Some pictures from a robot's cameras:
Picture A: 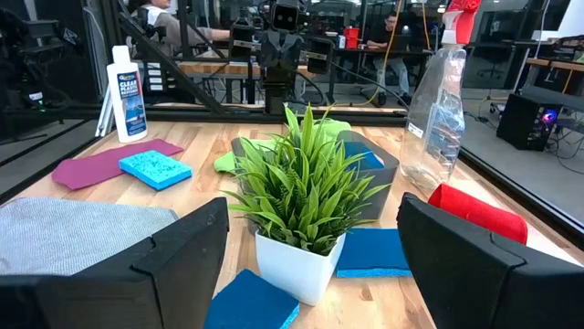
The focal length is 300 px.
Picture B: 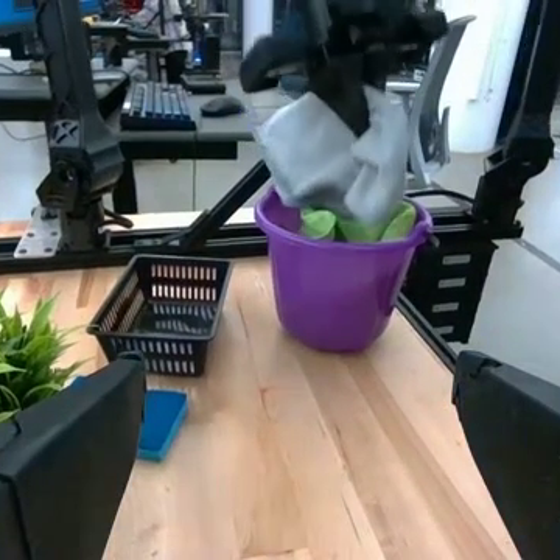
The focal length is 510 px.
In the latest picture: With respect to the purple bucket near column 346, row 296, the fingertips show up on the left side of the frame.
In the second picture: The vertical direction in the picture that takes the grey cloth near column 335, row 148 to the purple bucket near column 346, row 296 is down.
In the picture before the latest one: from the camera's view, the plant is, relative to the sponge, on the right.
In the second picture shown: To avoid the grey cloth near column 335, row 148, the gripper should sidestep left.
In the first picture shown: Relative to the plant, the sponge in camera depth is farther.
